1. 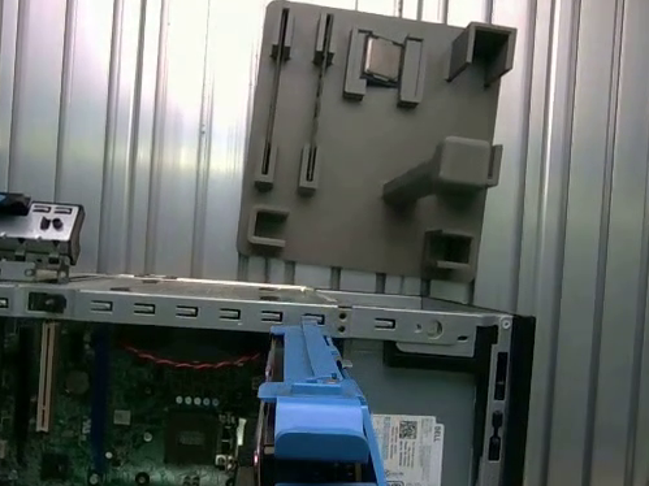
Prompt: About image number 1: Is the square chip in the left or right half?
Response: Left

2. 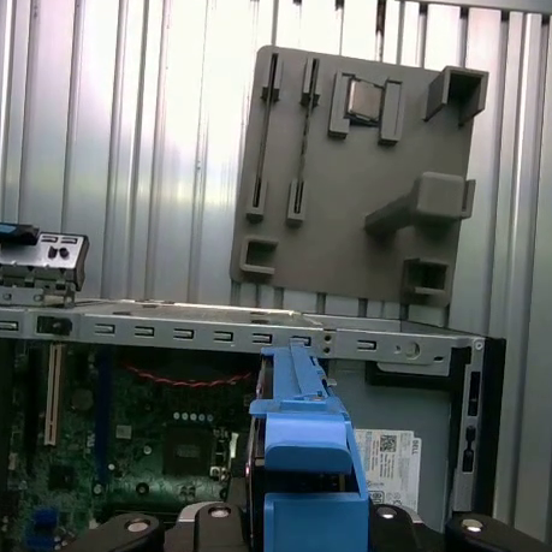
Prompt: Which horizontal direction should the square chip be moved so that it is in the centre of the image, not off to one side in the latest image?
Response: Right

